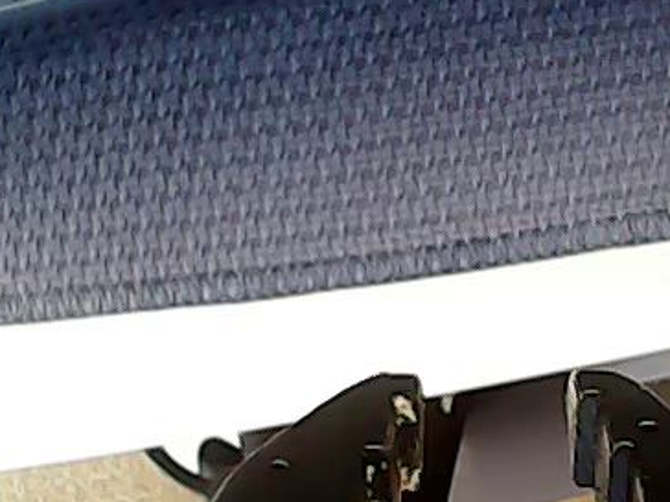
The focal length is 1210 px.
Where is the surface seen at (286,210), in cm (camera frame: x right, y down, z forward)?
(-1.2, -1.0, 30.9)

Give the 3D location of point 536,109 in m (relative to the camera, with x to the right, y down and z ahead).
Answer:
(0.050, -0.035, 0.297)

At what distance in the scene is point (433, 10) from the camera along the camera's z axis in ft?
0.97

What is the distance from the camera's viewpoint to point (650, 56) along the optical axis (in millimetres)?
291

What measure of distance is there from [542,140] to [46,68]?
0.418 ft

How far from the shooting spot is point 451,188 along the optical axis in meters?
0.30

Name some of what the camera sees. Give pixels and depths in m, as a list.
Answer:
- blue mat (426,94): 0.300 m

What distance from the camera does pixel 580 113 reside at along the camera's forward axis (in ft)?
0.97

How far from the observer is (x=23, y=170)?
0.32m

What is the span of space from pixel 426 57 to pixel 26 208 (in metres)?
0.11

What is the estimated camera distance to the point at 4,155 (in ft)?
1.04

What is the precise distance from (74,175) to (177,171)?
0.090 feet

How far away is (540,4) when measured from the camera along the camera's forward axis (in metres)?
0.29

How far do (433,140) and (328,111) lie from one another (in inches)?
1.08

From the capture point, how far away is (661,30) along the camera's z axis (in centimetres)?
29.0
